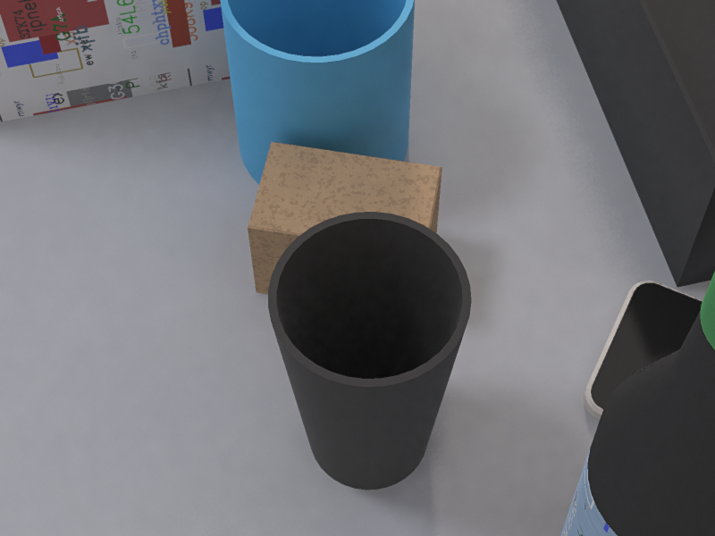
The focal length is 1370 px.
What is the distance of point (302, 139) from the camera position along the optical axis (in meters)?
0.58

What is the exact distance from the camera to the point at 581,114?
0.66 m

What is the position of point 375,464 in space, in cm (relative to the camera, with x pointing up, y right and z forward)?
(-7.5, 0.7, 52.6)

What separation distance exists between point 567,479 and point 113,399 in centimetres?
19.1

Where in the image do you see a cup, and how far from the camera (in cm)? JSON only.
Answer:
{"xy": [369, 328], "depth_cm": 54.3}

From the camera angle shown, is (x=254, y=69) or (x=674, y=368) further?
(x=254, y=69)

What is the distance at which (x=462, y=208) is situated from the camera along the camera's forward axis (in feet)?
2.06

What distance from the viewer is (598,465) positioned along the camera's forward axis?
41.7 cm

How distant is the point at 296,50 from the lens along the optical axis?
648mm

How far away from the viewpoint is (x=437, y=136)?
2.129ft

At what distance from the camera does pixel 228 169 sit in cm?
63.9

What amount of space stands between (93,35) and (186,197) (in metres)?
0.08

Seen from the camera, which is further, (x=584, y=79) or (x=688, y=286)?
(x=584, y=79)

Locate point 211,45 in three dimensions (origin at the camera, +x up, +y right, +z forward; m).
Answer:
(0.105, -0.069, 0.644)

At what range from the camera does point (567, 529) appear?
47.9 centimetres

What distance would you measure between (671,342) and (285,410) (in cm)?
16.5

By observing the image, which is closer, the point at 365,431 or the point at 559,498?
the point at 365,431

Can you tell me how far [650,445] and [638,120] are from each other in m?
0.25
